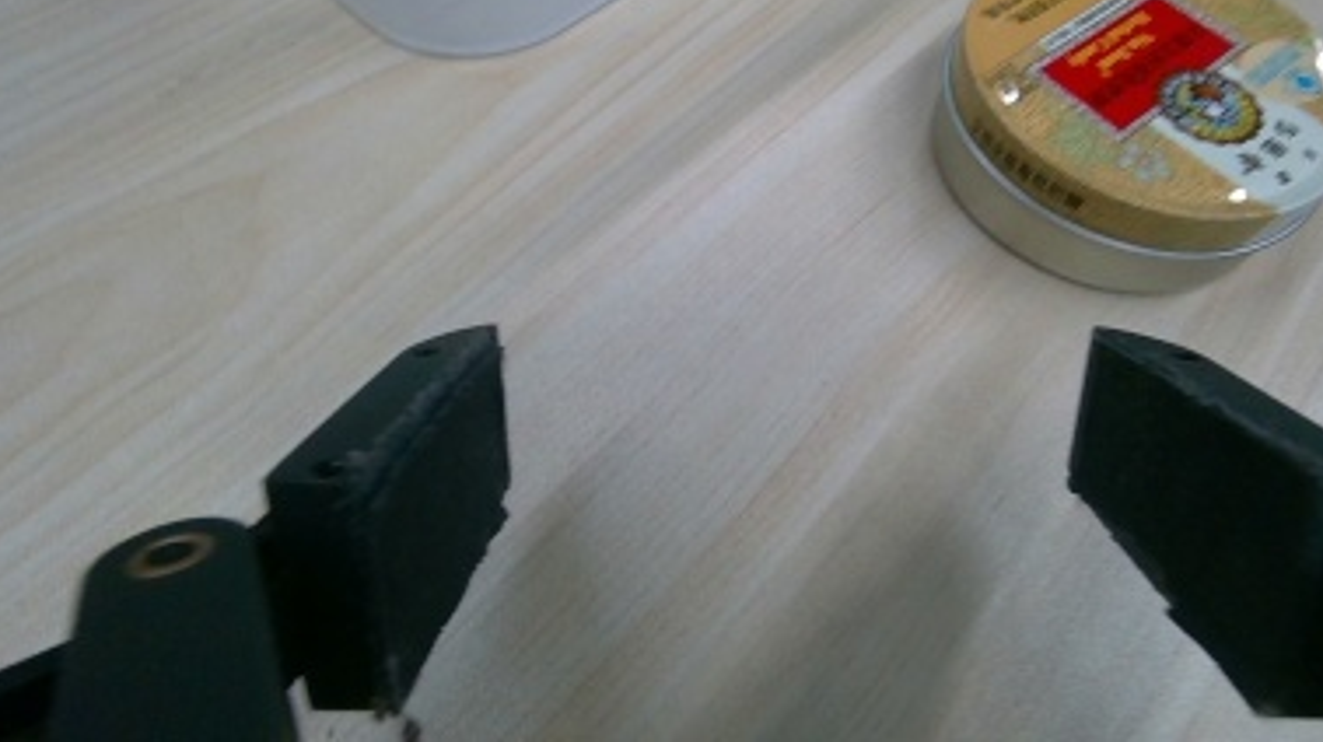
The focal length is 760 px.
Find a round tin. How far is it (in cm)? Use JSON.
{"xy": [1149, 127], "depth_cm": 12.8}
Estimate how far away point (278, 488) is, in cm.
6.2
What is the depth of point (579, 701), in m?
0.105
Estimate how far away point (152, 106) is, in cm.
15.1
